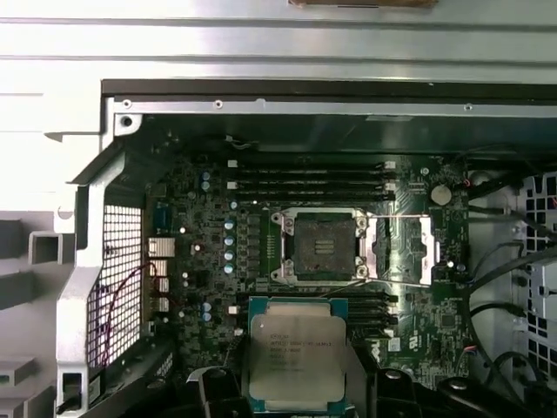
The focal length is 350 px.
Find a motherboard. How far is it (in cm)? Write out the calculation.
Position in the image: (366, 230)
Endpoints: (161, 265), (466, 272)
Size in the image = √((466 - 161)² + (272 - 265)²) = 305 px
Actual size ≈ 29.0 cm
Distance from the camera = focal length · actual size / size in the image = 350 · 29.0 / 305 = 33.3 cm
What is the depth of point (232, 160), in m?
0.319
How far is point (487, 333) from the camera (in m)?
0.348
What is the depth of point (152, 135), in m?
0.237
